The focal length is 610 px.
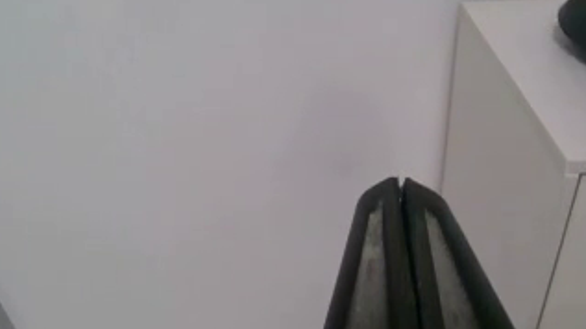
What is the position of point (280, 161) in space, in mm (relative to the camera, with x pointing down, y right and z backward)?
(-2, -12, -671)

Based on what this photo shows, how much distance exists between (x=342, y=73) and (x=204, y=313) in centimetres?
38.0

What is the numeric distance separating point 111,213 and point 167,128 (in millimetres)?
131

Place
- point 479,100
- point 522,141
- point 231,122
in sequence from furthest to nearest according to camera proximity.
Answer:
point 231,122 > point 479,100 > point 522,141

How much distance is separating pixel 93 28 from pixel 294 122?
206 mm

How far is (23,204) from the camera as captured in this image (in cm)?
69.2

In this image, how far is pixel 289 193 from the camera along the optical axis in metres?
0.69

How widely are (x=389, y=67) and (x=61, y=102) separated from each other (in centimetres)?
32.1

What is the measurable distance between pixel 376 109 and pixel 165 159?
228 mm

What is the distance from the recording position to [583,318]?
41.3 centimetres

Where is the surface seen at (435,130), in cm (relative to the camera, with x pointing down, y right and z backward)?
(-3.7, 15.4, -65.3)

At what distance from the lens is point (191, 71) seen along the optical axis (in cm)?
61.0

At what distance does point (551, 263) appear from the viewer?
1.255ft

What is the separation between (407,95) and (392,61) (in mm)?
40

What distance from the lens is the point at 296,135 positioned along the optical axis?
2.144ft

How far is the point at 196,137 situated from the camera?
0.65m

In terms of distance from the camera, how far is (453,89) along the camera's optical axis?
605 mm

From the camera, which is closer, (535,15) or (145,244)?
(535,15)

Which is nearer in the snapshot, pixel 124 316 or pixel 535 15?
pixel 535 15

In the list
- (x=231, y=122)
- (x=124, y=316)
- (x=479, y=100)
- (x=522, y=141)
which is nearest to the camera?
(x=522, y=141)

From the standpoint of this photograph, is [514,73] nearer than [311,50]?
Yes

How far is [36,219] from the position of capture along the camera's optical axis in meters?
0.70

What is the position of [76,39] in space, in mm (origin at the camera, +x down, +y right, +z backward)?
(-111, -194, -590)
